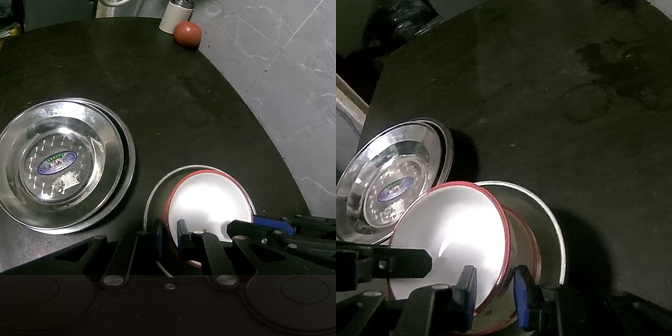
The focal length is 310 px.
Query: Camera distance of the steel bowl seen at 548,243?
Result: About 158 mm from the camera.
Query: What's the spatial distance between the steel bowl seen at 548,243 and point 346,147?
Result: The distance is about 1205 mm.
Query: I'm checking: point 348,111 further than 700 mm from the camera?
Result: yes
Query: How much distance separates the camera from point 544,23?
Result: Approximately 426 mm.
